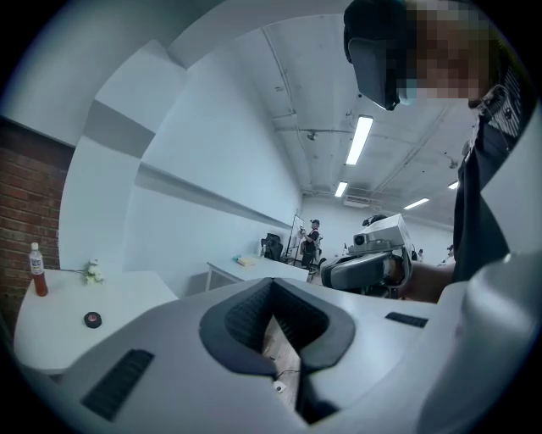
Camera-wise, the point at (357, 276) or the point at (356, 326), which is closer?
(A) the point at (356, 326) (B) the point at (357, 276)
A
Tell me how far into the scene the point at (217, 303) sits, measured from the camera.
(A) 0.064 m (B) 0.171 m (C) 0.039 m (D) 0.104 m
A
From this vantage point, how far off is the point at (338, 284)?
(A) 0.039 m (B) 0.023 m (C) 0.115 m (D) 0.067 m
C
how far away is the point at (237, 323) from the point at (356, 326)
(A) 0.065 m (B) 0.106 m
A
